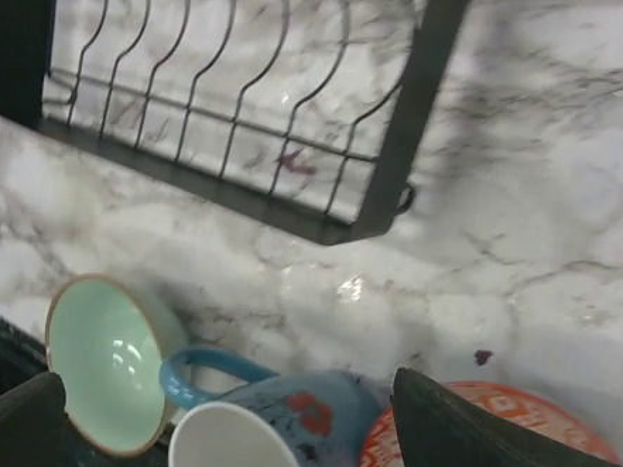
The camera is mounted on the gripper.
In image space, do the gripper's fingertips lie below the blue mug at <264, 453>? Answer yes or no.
No
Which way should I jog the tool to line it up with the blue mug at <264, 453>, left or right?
right
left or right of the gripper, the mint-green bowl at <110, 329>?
left
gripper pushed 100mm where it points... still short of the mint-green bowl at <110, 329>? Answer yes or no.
Yes
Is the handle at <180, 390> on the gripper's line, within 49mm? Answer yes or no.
No
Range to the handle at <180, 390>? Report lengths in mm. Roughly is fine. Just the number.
284
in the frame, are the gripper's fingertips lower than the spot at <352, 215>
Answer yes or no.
Yes
